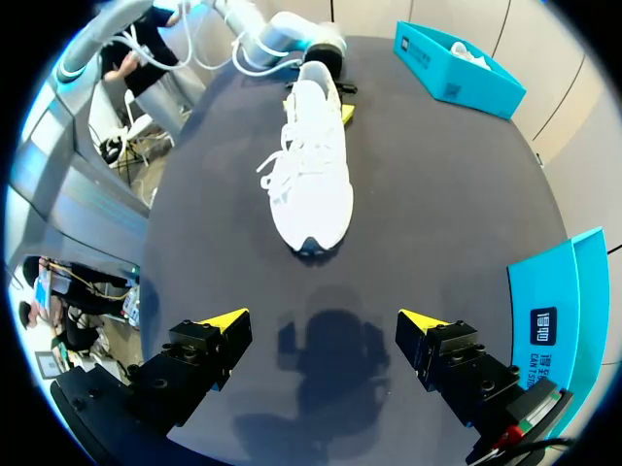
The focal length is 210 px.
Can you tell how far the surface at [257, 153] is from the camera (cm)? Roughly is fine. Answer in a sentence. The distance between the lens and the surface at [257, 153] is 32 centimeters.
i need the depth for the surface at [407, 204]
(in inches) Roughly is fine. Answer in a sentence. From the lens, the surface at [407, 204] is about 11 inches away.
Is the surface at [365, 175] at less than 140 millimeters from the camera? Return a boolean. false
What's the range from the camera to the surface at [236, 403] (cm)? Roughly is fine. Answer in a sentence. From the viewpoint of this photo, the surface at [236, 403] is 20 centimeters away.
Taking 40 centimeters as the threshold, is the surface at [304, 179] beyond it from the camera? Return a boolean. false
